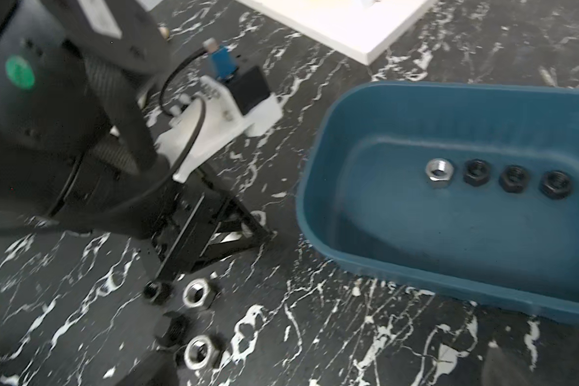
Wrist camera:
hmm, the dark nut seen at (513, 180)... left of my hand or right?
Compared with the jaws, the dark nut seen at (513, 180) is off to the right.

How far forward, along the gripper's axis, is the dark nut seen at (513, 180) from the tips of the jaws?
The approach depth from the fingertips to the dark nut seen at (513, 180) is about 20 centimeters.

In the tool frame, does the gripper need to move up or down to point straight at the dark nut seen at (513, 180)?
In the gripper's frame, pointing straight at the dark nut seen at (513, 180) requires the gripper to move down.

